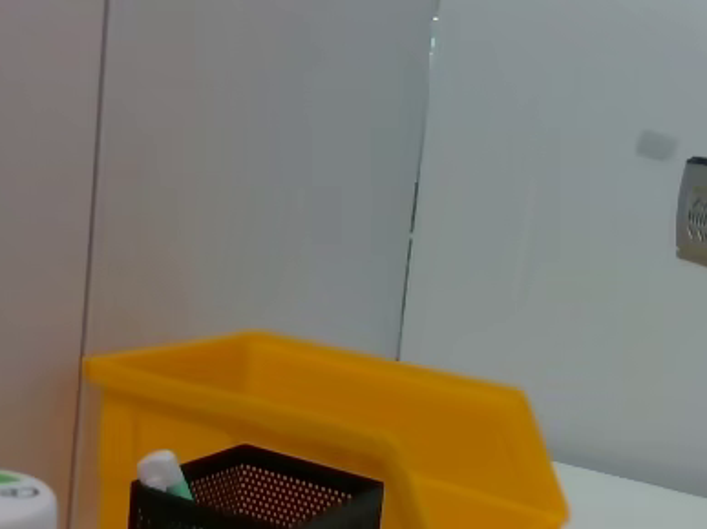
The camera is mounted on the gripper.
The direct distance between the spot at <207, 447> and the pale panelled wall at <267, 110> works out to 267 millimeters.
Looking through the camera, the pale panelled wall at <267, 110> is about 720 millimeters away.
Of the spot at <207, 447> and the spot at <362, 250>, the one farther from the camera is the spot at <362, 250>.
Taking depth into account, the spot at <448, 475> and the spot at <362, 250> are 304 millimeters apart.
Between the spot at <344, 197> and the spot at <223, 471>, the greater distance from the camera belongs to the spot at <344, 197>.
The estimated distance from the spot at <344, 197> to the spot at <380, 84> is 96 millimeters.
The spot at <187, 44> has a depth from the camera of 637 millimeters.
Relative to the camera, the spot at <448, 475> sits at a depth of 603 millimeters.
